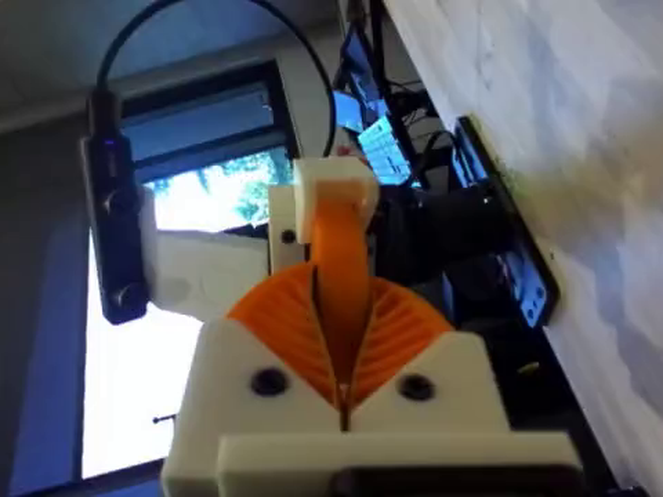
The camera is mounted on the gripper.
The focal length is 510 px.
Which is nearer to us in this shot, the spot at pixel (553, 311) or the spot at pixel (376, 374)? The spot at pixel (376, 374)
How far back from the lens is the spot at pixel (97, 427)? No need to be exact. Approx. 1314 mm
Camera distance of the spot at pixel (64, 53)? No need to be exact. Approx. 1258 mm
